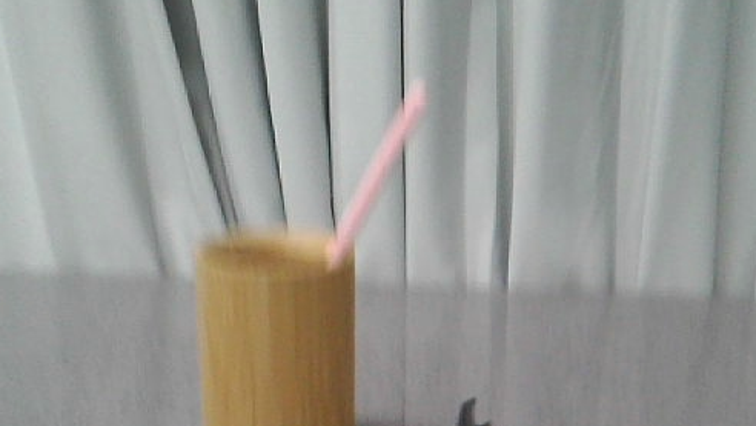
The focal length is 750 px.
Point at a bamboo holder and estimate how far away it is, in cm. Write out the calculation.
Position in the image: (277, 312)
Edges: (203, 378), (352, 372)
Span in the image = √((352 - 203)² + (378 - 372)²) = 149 px
Real span ≈ 7.5 cm
Depth = focal length · real span / span in the image = 750 · 7.5 / 149 = 37.8 cm
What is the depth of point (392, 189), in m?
0.781
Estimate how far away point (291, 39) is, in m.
0.746
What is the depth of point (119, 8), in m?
0.747
